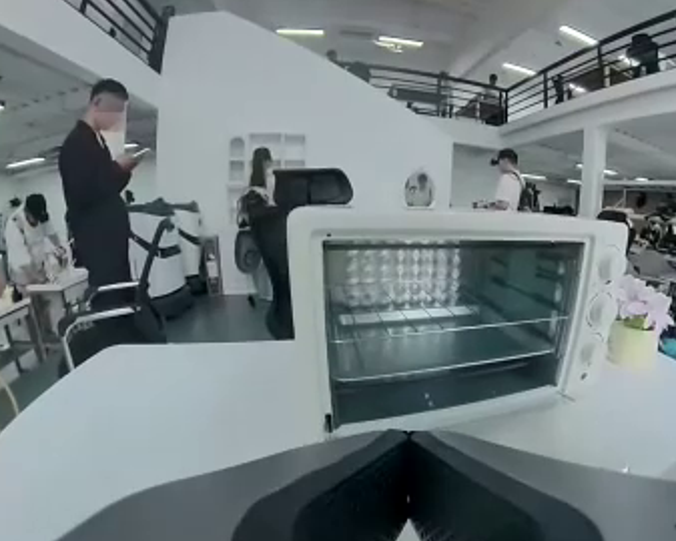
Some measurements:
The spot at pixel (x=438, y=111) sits 544.1 centimeters from the camera.
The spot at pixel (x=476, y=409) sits 34.2 centimeters from the camera.
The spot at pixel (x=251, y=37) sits 353.7 centimeters from the camera.
